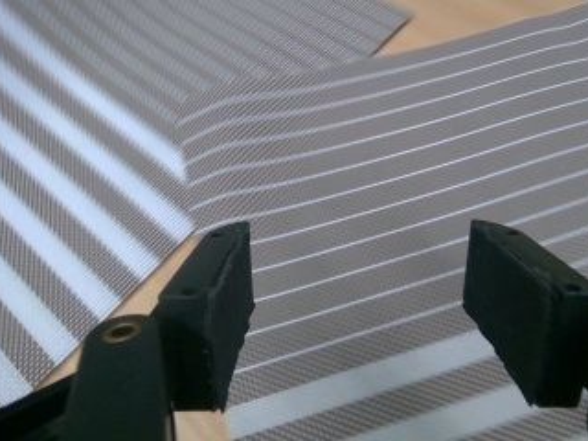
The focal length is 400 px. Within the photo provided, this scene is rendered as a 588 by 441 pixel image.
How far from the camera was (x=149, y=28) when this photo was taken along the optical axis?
9.67 inches

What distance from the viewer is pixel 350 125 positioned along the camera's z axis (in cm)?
20.2

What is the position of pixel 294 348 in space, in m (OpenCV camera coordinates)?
(0.001, 0.052, 0.162)

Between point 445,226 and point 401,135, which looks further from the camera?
point 401,135

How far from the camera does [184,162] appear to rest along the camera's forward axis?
20.4cm

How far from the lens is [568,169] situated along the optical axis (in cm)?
17.8

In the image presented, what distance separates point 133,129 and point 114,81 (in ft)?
0.12

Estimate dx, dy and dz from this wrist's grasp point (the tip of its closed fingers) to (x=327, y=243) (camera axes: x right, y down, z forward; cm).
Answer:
(-0.2, 0.4, 6.7)

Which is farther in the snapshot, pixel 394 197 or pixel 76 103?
pixel 76 103

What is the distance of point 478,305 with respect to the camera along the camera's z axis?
0.09 m

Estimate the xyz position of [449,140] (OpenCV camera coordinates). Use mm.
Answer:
(77, -40, 192)

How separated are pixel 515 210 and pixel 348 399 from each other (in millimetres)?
110

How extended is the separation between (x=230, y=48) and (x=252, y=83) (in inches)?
1.21

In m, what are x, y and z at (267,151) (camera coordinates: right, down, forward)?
(-0.013, -0.034, 0.201)

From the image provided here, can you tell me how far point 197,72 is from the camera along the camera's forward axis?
0.23 metres

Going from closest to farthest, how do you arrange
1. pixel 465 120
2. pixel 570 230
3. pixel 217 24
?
pixel 570 230, pixel 465 120, pixel 217 24

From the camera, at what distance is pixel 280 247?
0.18m

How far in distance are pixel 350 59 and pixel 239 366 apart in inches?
6.59

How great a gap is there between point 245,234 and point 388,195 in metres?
0.10

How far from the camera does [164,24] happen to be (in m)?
0.24

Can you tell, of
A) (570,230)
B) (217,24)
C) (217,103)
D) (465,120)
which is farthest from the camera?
(217,24)

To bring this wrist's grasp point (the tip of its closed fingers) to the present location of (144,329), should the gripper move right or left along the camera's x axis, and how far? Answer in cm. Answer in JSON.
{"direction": "left", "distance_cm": 4.2}

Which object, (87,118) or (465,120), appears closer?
(465,120)

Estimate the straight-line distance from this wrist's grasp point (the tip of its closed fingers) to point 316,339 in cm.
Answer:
6.6

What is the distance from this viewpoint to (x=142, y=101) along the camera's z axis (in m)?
0.22

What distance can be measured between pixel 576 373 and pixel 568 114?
0.17 m

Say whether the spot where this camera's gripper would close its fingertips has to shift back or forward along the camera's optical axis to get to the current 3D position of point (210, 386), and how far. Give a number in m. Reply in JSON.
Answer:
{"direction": "back", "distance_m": 0.040}
